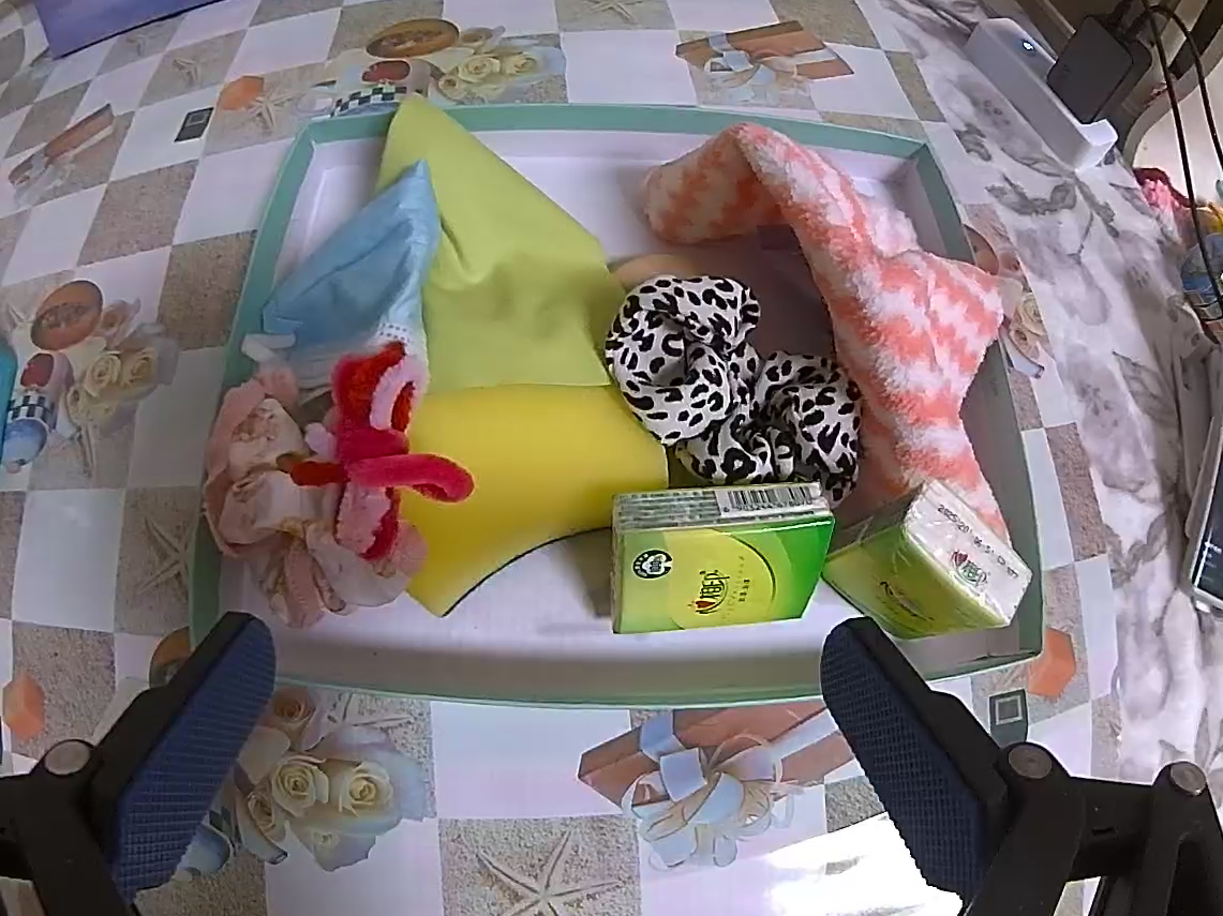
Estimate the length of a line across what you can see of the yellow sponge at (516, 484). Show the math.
Real size ≈ 5.4 cm
Opposite edges: (465, 389), (548, 544)
Size in pixels = √((548 - 465)² + (544 - 389)²) = 176 px
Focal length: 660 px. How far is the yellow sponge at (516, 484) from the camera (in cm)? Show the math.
Distance = focal length · real size / size in pixels = 660 · 5.4 / 176 = 20.3 cm
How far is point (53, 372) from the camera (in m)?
0.261
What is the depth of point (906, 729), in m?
0.075
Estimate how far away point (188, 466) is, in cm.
24.0
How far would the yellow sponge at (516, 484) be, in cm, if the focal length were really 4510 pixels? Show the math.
Distance = focal length · real size / size in pixels = 4510 · 5.4 / 176 = 138.4 cm
